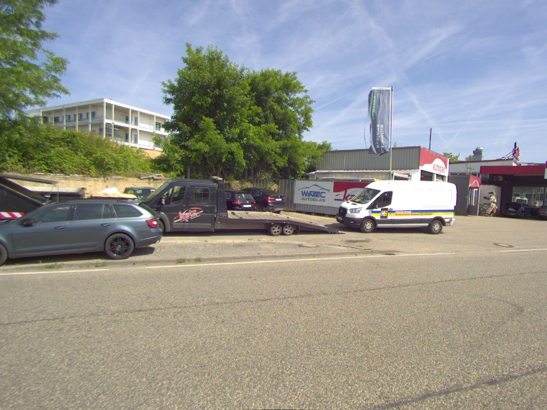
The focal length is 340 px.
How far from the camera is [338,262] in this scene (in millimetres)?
8992

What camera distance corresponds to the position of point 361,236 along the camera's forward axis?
14390mm

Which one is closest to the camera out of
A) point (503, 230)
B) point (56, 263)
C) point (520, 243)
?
point (56, 263)

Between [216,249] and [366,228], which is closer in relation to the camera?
[216,249]

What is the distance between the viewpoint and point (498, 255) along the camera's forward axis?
35.7ft

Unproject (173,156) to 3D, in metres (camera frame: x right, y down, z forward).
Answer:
(-6.20, -2.87, 21.20)

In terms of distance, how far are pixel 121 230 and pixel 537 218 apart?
32.5 metres

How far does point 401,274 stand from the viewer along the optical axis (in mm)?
7374

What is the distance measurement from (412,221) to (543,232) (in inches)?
347

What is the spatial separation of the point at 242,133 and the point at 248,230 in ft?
33.8

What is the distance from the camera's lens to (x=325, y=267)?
8.11 metres

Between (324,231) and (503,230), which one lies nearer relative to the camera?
(324,231)

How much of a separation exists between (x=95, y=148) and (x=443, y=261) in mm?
16866

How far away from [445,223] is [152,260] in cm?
1439

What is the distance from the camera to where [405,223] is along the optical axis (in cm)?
1632

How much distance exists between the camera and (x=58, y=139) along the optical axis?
56.1 feet

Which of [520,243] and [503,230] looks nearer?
[520,243]

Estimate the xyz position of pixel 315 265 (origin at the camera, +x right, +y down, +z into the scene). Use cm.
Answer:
(108, 150, 869)

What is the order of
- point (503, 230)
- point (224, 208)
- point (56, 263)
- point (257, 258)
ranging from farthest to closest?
point (503, 230) > point (224, 208) > point (257, 258) > point (56, 263)

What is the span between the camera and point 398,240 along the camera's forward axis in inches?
541

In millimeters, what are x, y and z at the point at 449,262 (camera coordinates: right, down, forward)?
(4969, 1555, 9393)

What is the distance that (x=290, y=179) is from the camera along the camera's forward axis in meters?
23.1

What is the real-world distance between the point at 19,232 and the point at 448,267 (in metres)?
10.4
